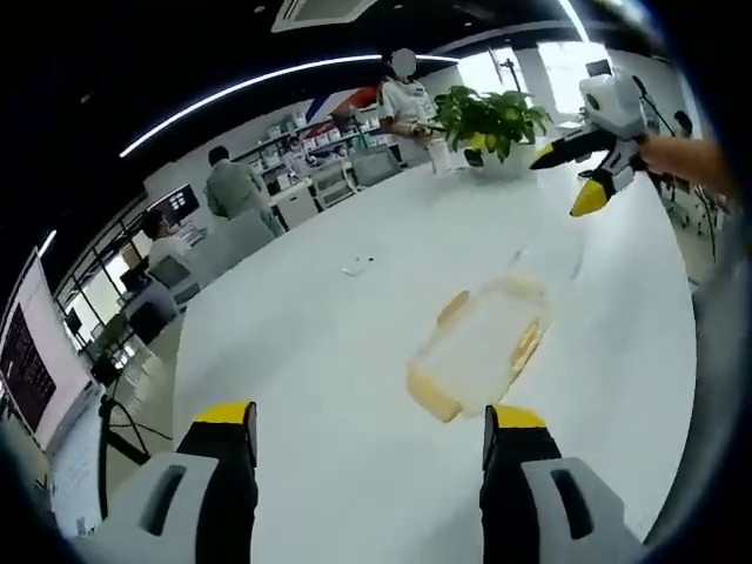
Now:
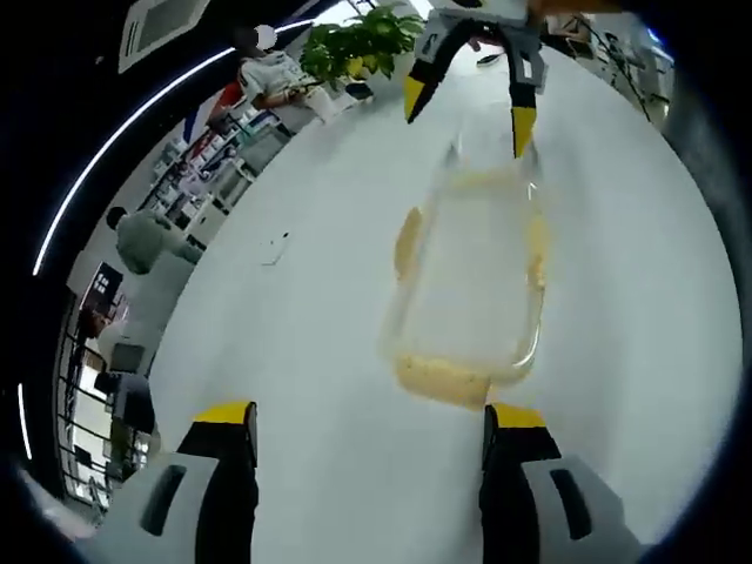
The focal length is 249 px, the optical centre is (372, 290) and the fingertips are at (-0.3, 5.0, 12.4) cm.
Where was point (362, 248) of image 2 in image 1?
[422, 299]
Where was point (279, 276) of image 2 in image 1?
[348, 289]
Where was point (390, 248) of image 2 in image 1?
[439, 309]
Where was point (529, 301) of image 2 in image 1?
[504, 376]
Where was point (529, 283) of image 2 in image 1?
[509, 365]
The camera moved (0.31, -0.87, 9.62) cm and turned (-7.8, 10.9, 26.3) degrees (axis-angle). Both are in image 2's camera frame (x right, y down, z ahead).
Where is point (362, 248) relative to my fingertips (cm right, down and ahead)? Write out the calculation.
In image 1: (422, 299)
Lens distortion: small
Corrected for the turn = (422, 299) rotated by (7.8, -10.9, -26.3) degrees = (367, 254)
Parallax in y = 254 - 248 = 6 px, too small to triangulate
Depth: about 25.9 cm
Right of the camera = (x - centre x) * depth / focal length = (362 - 372) * 25.9 / 249 = -1.0 cm
Down from the camera = (y - centre y) * depth / focal length = (248 - 290) * 25.9 / 249 = -4.4 cm
Offset = (right, down, depth) - fingertips = (-1.0, -4.4, 25.9) - (-0.3, 5.0, 12.4) = (-0.7, -9.4, 13.5) cm
Would the fingertips close on that exact spot? no
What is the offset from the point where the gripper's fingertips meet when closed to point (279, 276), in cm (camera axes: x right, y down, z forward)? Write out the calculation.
In image 1: (348, 289)
Lens distortion: too large to triangulate
Depth: about 32.5 cm
Right of the camera: about -12.7 cm
Down from the camera: about -1.9 cm
Offset = (right, down, depth) - fingertips = (-12.7, -1.9, 32.5) - (-0.3, 5.0, 12.4) = (-12.4, -6.9, 20.1) cm
Would the fingertips close on that exact spot? no
